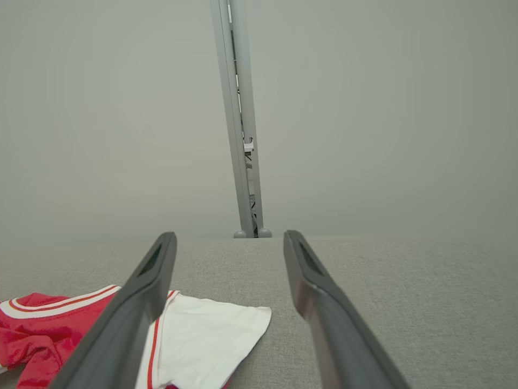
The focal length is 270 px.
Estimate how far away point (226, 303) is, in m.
0.309
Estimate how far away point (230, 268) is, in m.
0.384
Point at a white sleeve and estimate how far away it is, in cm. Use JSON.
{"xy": [213, 330], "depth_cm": 25.8}
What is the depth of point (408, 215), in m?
0.696
